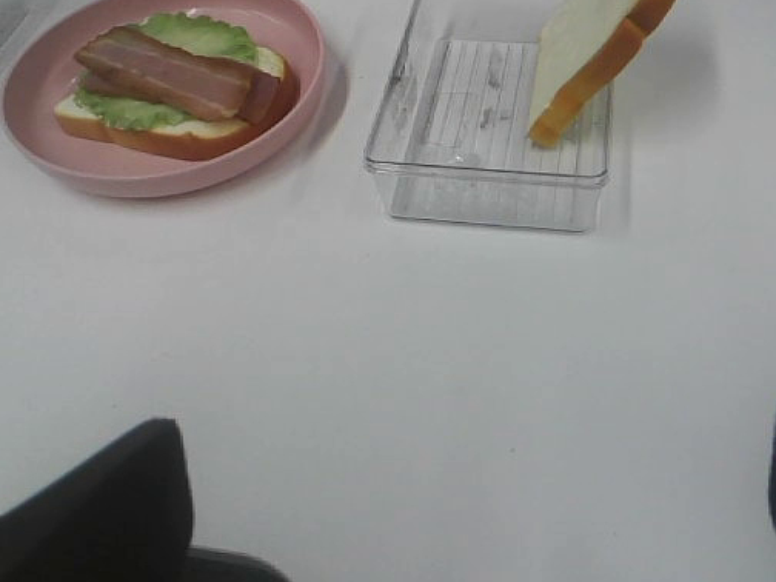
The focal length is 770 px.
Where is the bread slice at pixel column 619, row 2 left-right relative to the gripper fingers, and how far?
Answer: right by 8.9 centimetres
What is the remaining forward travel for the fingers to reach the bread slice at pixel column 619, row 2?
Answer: 33.8 centimetres
